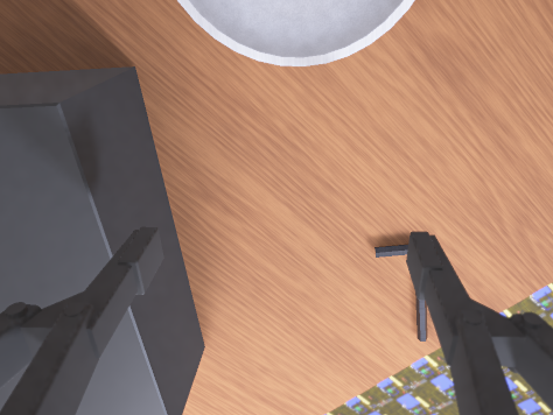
Input: How far is it from pixel (499, 106) over to the box located at (54, 226)?
Output: 19.0 centimetres
Input: Which is the more distant of the box located at (54, 226) and the hex key located at (420, 304)?
Output: the hex key
Input: I want to know how far pixel (226, 276) is from the camera.
Output: 24.3 centimetres
Input: Please identify which of pixel (414, 333) and pixel (499, 106) is nearest the camera.
Output: pixel (499, 106)
Input: how far away is pixel (522, 41) from the camera in this shot
Output: 16.3 centimetres
Input: What's the range from the camera to pixel (1, 396)?
Output: 21.8 centimetres
Input: When you look at this picture and think about how far things are from the camera, which would you say is nearer, pixel (112, 176) or pixel (307, 308)?
Output: pixel (112, 176)
